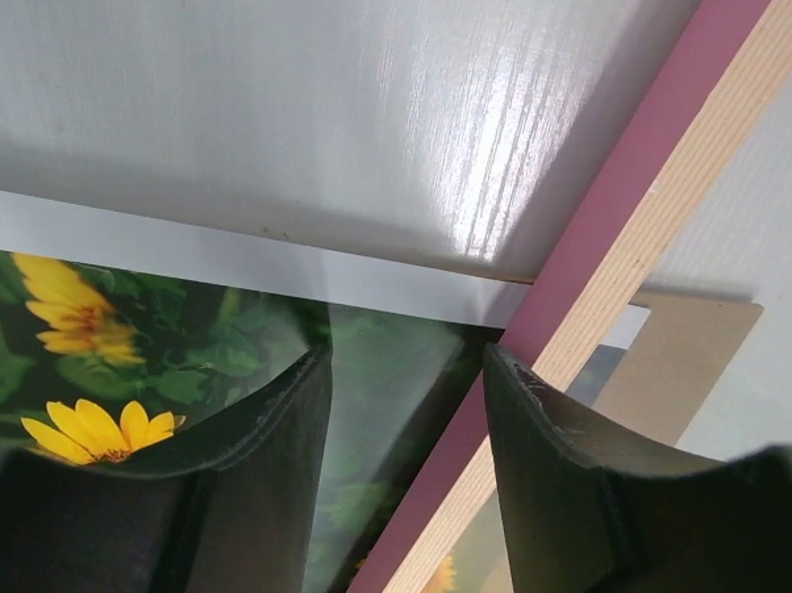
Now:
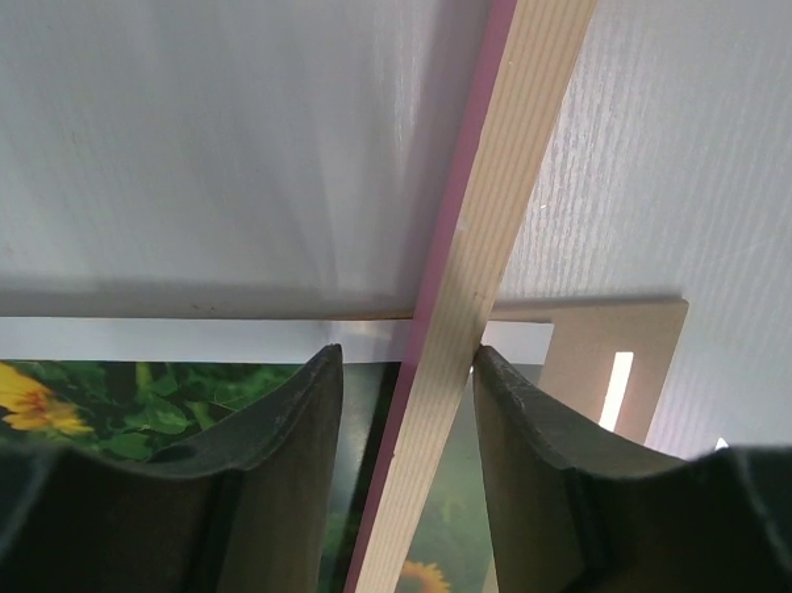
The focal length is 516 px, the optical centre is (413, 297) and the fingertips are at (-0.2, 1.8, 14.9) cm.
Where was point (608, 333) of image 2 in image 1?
[690, 326]
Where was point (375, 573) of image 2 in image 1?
[424, 552]
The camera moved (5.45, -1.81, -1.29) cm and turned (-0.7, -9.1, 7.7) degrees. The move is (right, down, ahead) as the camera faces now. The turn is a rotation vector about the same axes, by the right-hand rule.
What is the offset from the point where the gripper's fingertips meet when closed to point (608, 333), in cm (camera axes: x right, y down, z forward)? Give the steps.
Match in image 1: (690, 326)
Lens distortion: small
Corrected for the turn = (690, 326) rotated by (0.7, 9.1, -7.7) degrees = (807, 275)
Disparity in x = 807 - 608 = 199 px
Pixels from centre = 807 - 413 = 394 px
Depth = (focal length * move right - pixels from centre * move ahead) / disparity = (516 * 5.45 - 394 * (-1.29)) / 199 = (2812.2 - (-508.26)) / 199 = 3320.46 / 199 = 16.7 cm
Right of the camera = (x - centre x) * depth / focal length = (608 - 413) * 16.7 / 516 = 6.3 cm
Down from the camera = (y - centre y) * depth / focal length = (333 - 297) * 16.7 / 516 = 1.2 cm
Offset = (right, down, depth) - fingertips = (6.3, 1.2, 16.7) - (-0.2, 1.8, 14.9) = (6.5, -0.6, 1.8) cm
Between the fingers? no
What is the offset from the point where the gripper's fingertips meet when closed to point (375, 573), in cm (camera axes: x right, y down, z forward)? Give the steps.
Match in image 1: (424, 552)
Lens distortion: small
Corrected for the turn = (424, 552) rotated by (0.7, 9.1, -7.7) degrees = (541, 540)
Disparity in x = 541 - 375 = 166 px
Pixels from centre = 541 - 413 = 128 px
Depth = (focal length * move right - pixels from centre * move ahead) / disparity = (516 * 5.45 - 128 * (-1.29)) / 166 = (2812.2 - (-165.12)) / 166 = 2977.32 / 166 = 17.9 cm
Right of the camera = (x - centre x) * depth / focal length = (375 - 413) * 17.9 / 516 = -1.3 cm
Down from the camera = (y - centre y) * depth / focal length = (573 - 297) * 17.9 / 516 = 9.6 cm
Offset = (right, down, depth) - fingertips = (-1.3, 9.6, 17.9) - (-0.2, 1.8, 14.9) = (-1.1, 7.8, 3.0) cm
Between the fingers? no
